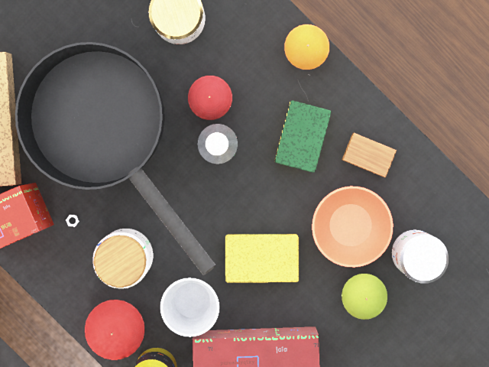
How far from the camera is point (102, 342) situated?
205.1cm

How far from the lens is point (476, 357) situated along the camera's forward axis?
2.13 metres

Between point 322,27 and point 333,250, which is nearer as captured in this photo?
point 333,250

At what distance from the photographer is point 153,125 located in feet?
6.93

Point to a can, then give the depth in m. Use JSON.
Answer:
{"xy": [420, 256], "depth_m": 2.001}

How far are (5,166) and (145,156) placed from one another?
19.9cm

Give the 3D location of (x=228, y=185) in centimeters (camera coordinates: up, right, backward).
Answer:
(-0.3, -2.4, -212.0)

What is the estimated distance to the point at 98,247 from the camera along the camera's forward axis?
2009 mm

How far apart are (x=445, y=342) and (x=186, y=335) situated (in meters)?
0.38

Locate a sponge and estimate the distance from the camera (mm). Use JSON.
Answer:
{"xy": [261, 258], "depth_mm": 2096}

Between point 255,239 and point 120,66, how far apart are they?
0.31 m

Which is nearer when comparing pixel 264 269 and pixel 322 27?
pixel 264 269

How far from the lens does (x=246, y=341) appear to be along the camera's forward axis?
2036 millimetres

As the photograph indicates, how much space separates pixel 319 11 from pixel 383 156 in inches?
39.19

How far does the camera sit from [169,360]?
6.775 ft

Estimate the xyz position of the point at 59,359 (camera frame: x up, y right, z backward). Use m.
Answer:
(-0.365, -0.383, -3.060)

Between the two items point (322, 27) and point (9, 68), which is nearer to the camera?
point (9, 68)

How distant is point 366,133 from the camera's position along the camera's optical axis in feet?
6.95

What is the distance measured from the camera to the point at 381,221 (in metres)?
2.10
